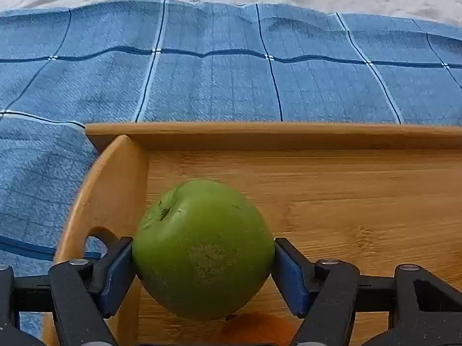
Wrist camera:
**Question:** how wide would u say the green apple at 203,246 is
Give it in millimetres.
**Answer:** 50 mm

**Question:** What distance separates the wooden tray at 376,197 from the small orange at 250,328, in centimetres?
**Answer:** 13.6 cm

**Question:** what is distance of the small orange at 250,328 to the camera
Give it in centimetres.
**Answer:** 13.6 cm

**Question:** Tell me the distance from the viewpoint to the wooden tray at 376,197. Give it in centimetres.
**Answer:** 22.4 cm

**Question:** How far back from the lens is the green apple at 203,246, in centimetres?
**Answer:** 12.0 cm

